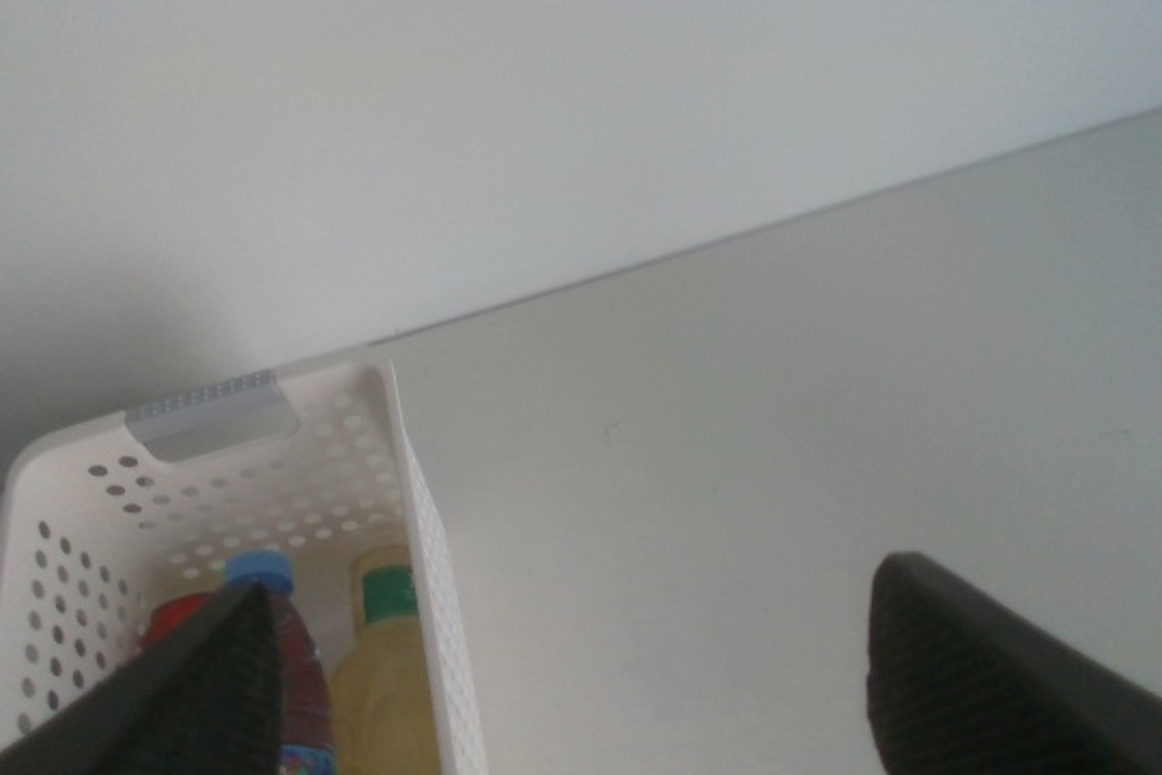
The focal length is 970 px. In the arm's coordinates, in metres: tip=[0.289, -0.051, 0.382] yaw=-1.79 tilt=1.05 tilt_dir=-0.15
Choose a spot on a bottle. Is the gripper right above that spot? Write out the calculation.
Bottle: at (388, 739)
Going straight down, the gripper lands: below the picture
Gap right in the picture ~ -0.118 m
Gap up in the picture ~ 0.098 m
Picture right, in the arm's axes = (cos(yaw), sin(yaw)) = (cos(-1.79), sin(-1.79)) = (-0.217, -0.976)
Picture up, in the arm's axes = (-sin(yaw), cos(yaw)) = (0.976, -0.217)
Move = gap right * picture right + gap up * picture up = -0.118 * (-0.217, -0.976) + 0.098 * (0.976, -0.217) = (0.121, 0.094) m
Goal = tip + move = (0.289, -0.051) + (0.121, 0.094) = (0.410, 0.043) m
Distance to move = sqrt(0.121**2 + 0.094**2) = 0.153 m
Lined up (within 0.02 m)? 0.153 >= 0.02, so no
